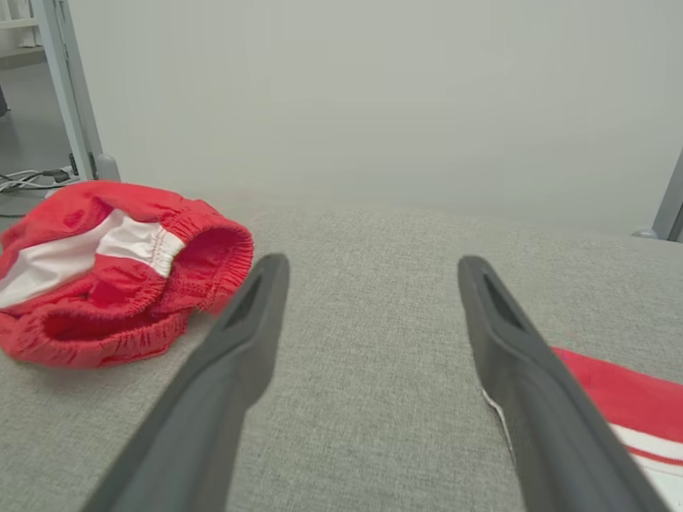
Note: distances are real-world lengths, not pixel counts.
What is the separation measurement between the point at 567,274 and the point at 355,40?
48.0 centimetres

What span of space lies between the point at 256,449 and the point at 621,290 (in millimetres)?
258

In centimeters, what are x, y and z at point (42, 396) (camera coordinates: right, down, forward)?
(-15.2, 7.1, 24.0)

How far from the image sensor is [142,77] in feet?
2.559

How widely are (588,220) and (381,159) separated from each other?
1.112ft

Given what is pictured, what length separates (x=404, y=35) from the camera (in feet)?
2.001

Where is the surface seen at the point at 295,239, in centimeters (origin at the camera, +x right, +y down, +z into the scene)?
(-3.7, -1.3, 36.9)

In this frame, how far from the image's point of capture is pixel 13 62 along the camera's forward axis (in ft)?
9.152

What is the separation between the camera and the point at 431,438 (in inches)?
8.02

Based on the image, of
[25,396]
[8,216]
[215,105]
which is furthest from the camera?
[8,216]

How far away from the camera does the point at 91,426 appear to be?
0.727 feet

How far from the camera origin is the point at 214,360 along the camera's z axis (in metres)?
0.078

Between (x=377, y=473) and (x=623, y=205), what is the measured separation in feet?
2.028

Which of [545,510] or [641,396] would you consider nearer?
[545,510]

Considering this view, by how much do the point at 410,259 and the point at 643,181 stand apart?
0.482 metres

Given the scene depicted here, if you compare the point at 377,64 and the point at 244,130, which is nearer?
the point at 377,64

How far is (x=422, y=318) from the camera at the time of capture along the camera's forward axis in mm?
273

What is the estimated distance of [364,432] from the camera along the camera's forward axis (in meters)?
0.208

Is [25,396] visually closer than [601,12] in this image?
Yes

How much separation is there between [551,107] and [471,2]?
181 mm

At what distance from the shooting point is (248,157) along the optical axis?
79.5 cm

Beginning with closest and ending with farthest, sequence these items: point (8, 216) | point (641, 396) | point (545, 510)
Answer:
1. point (545, 510)
2. point (641, 396)
3. point (8, 216)

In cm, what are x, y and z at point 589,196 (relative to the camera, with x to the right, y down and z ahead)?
(37.4, -8.8, 63.6)
